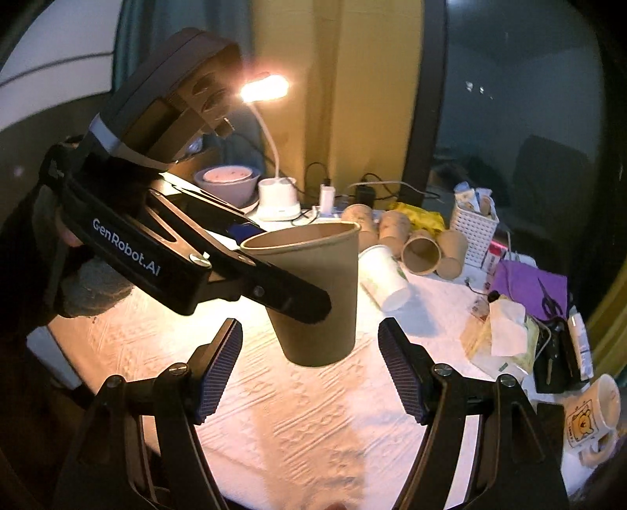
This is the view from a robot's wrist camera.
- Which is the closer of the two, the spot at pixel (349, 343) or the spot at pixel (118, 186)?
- The spot at pixel (118, 186)
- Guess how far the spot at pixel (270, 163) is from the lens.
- 56.1 cm
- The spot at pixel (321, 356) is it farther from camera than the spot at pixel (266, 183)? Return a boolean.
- False
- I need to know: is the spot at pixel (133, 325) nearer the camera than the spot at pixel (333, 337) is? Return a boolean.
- False
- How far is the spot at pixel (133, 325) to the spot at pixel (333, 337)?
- 31.2 cm
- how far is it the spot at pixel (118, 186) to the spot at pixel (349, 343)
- 15.0 cm
